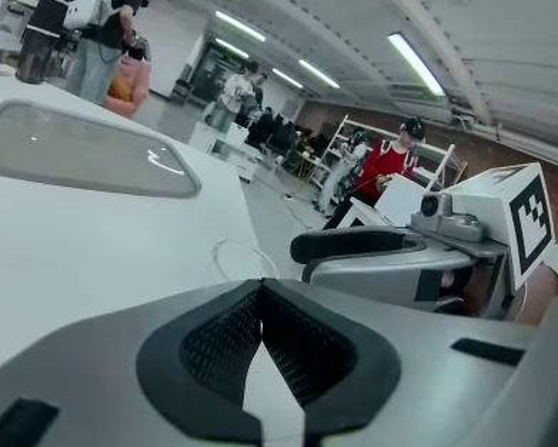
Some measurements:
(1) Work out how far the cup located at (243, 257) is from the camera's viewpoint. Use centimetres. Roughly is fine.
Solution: Somewhere near 30 cm.
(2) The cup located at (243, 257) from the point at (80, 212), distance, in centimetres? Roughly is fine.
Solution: Somewhere around 21 cm.
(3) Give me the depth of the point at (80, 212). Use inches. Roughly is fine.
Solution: Roughly 7 in from the viewpoint.
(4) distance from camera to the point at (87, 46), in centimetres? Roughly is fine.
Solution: Maybe 96 cm.
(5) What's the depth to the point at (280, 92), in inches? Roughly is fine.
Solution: 173 in.
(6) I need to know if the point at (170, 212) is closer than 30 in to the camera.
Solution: Yep.
